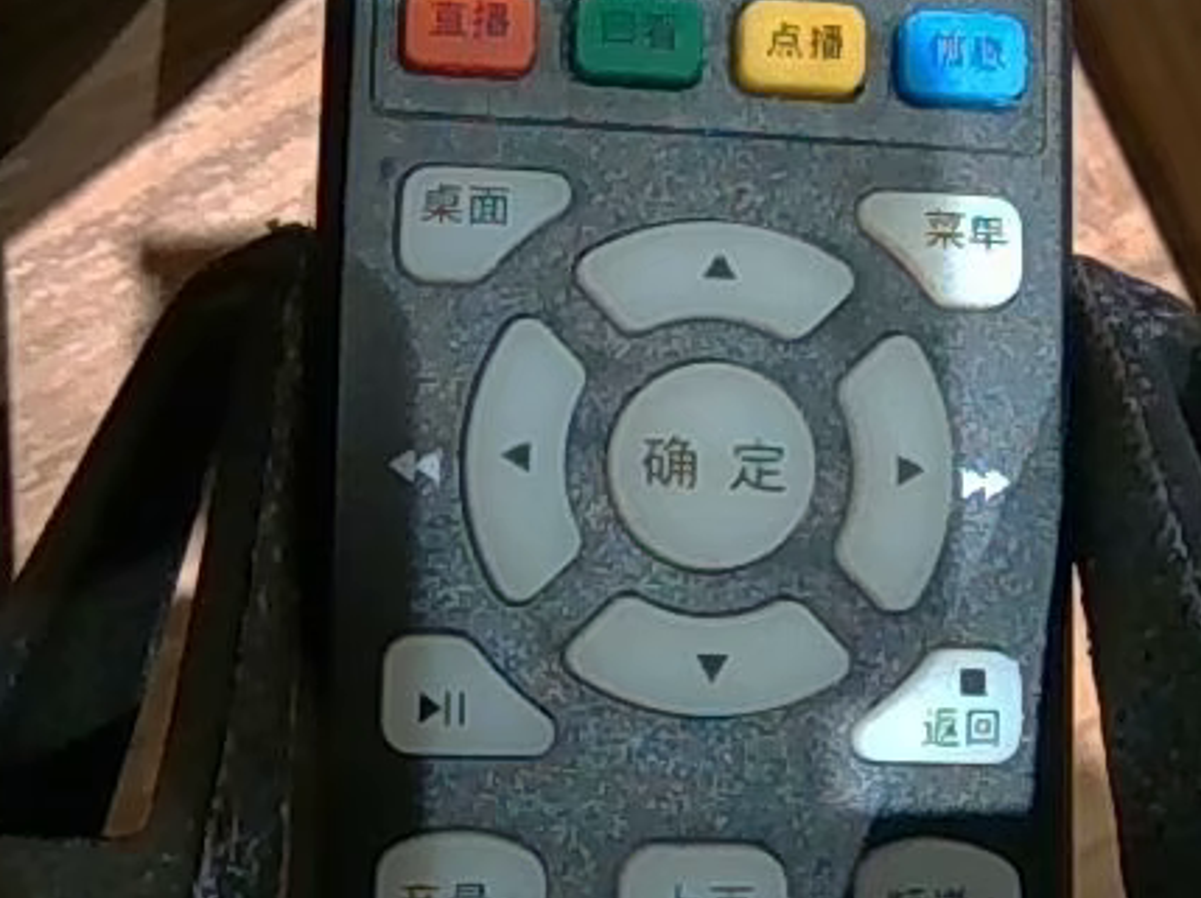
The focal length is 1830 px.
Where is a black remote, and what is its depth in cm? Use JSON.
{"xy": [684, 888], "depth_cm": 8.7}
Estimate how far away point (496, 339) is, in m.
0.088
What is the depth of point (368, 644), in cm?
8.6
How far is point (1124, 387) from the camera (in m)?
0.088
